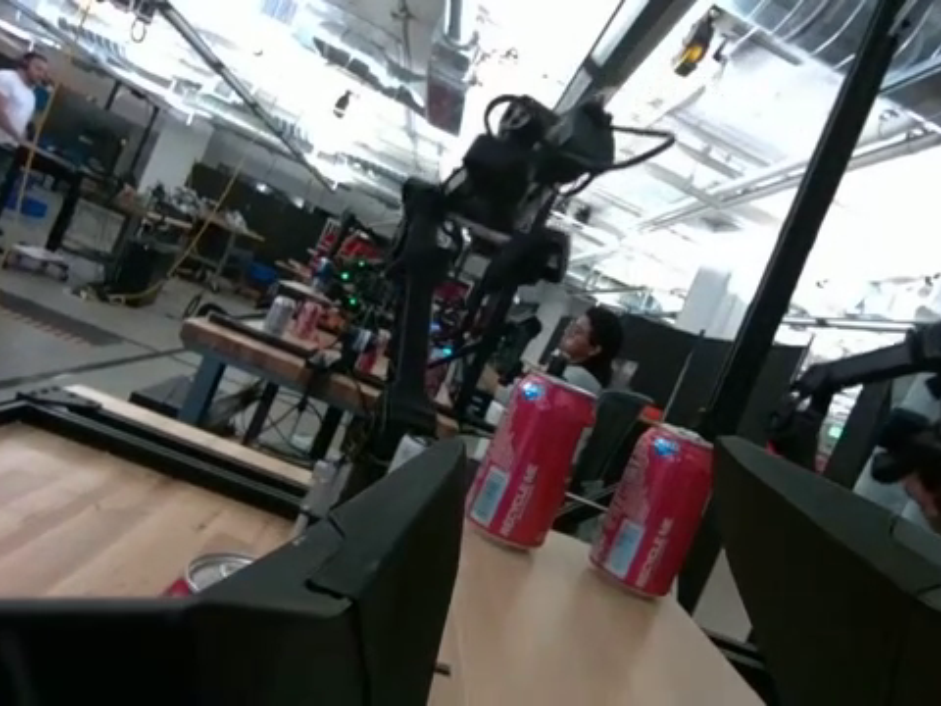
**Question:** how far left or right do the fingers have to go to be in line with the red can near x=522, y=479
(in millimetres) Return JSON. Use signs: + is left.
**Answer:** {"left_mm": 22}

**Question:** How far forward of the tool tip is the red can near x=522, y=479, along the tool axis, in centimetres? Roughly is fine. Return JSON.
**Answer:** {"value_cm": 29}

